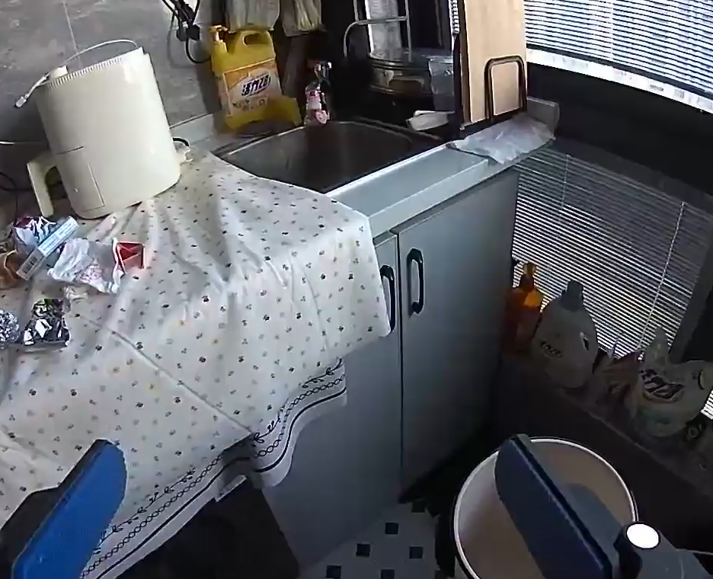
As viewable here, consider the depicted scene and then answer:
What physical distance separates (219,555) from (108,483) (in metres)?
0.82

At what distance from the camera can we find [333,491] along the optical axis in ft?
2.99

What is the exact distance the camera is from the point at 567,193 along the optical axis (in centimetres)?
93.4

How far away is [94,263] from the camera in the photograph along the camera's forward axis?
540mm

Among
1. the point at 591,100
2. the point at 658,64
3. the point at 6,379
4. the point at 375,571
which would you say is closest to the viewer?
the point at 6,379

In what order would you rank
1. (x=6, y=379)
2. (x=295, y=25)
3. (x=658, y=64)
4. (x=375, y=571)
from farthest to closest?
(x=375, y=571)
(x=295, y=25)
(x=658, y=64)
(x=6, y=379)

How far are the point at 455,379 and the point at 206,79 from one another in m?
0.88

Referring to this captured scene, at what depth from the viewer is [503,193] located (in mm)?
830

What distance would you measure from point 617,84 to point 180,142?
0.86 m

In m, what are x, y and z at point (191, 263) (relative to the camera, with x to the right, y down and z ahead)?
(-0.202, -0.033, 0.552)

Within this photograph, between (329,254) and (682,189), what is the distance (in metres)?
0.68

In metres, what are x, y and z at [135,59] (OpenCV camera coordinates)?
(-0.339, -0.370, 0.619)

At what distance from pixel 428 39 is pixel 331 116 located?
1.069 ft

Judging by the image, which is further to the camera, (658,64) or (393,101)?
(393,101)

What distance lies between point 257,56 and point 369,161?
0.34 meters

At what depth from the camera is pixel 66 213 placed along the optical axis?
72.3 cm

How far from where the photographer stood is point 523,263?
1115 mm

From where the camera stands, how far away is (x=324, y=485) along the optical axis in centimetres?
87.6

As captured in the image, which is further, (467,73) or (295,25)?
(295,25)

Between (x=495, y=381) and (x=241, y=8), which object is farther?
(x=495, y=381)

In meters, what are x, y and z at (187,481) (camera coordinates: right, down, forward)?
(-0.229, 0.264, 0.576)

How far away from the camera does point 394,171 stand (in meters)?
0.71

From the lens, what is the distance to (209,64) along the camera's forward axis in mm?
929
